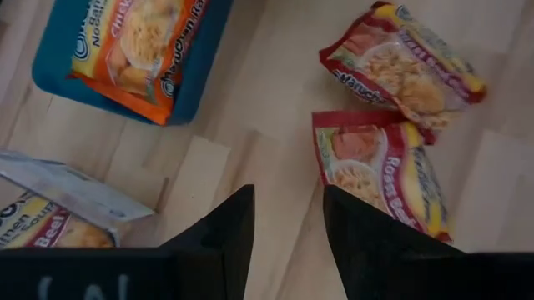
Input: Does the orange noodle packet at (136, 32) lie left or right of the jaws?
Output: left
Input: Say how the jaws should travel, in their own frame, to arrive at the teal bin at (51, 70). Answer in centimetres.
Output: left 19.1, up 4.3, forward 13.4
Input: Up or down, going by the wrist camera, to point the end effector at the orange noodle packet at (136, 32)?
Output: up
